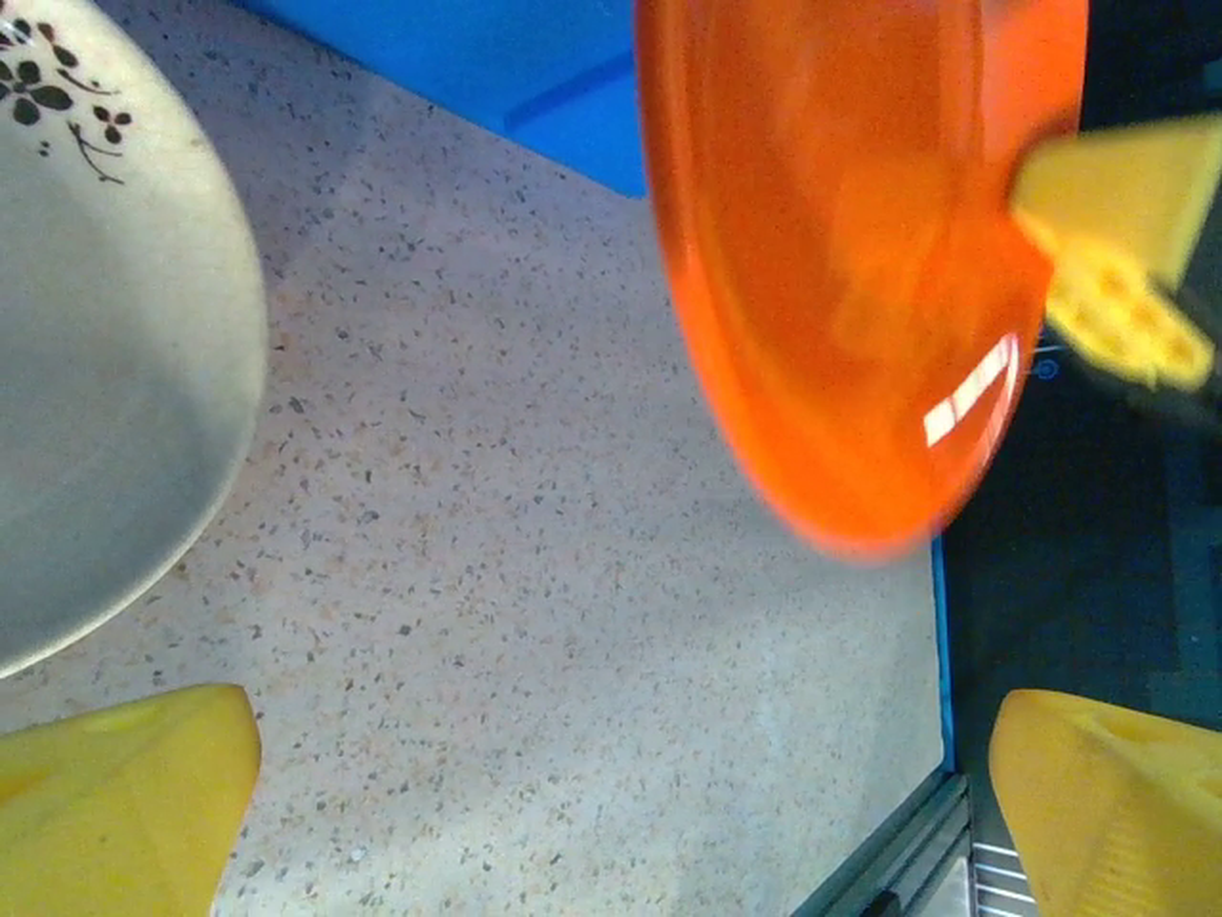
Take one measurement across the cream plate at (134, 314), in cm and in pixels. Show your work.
Real span ≈ 11.9 cm
Edge pixels: (132, 44), (132, 598)
Span in pixels = 598 - 44 = 554 px
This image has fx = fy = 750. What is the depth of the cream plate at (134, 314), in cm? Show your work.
Depth = focal length * real span / span in pixels = 750 * 11.9 / 554 = 16.1 cm
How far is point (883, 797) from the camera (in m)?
0.521
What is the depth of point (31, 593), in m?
0.146
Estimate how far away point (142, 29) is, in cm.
17.9
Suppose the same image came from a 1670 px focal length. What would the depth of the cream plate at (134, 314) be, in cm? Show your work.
Depth = focal length * real span / span in pixels = 1670 * 11.9 / 554 = 35.9 cm
